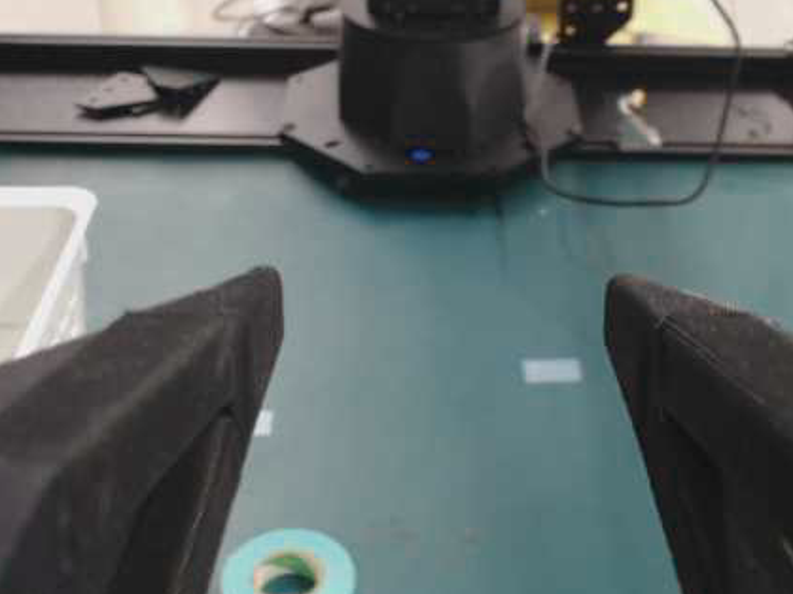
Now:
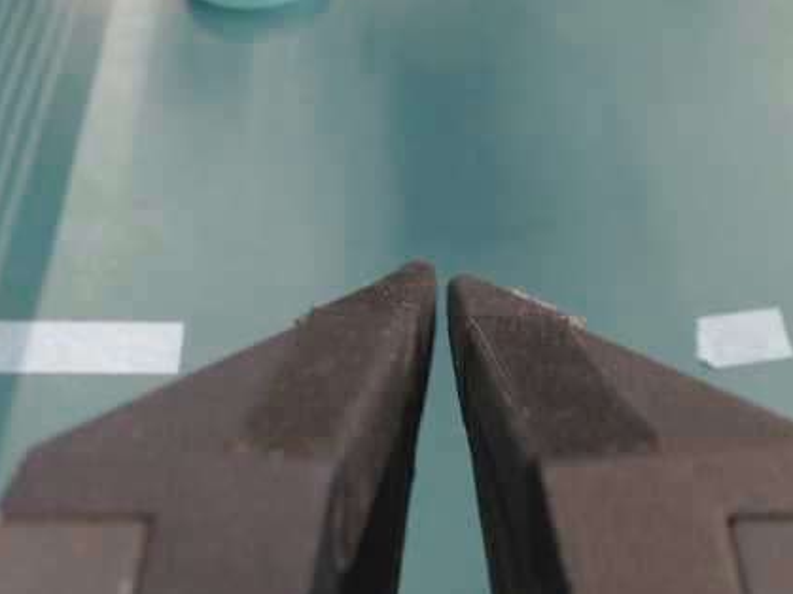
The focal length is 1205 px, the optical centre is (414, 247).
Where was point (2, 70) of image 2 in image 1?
out of view
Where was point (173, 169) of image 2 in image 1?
out of view
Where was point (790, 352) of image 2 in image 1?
out of view
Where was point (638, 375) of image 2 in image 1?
on the gripper
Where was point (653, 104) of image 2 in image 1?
out of view
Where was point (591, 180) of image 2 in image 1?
out of view
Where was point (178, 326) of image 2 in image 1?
out of view
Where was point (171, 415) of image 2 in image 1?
on the gripper
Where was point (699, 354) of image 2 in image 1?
out of view
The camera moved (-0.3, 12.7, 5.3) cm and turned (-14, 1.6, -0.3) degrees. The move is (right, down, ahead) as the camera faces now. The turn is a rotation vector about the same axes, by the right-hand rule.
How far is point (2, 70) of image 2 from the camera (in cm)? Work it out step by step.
In image 1: out of view, so can't triangulate
Estimated depth ~ 40.8 cm
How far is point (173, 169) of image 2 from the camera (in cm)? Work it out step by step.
In image 1: out of view, so can't triangulate
Estimated depth ~ 37.7 cm
